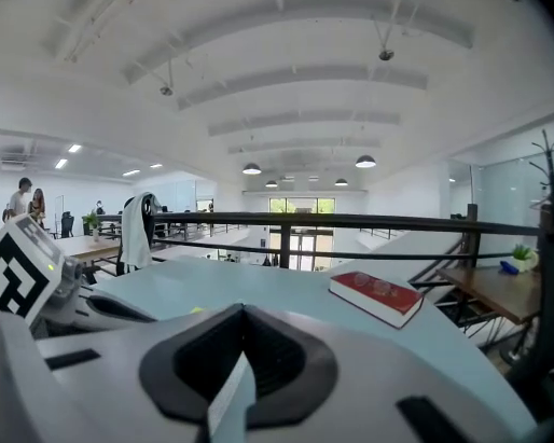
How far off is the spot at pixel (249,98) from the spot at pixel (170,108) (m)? 1.881 metres
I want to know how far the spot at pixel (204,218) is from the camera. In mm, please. 1005 millimetres
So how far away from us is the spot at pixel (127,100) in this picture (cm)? 185.7 centimetres
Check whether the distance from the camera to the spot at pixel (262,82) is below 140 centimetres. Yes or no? No
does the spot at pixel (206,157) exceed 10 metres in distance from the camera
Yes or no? No
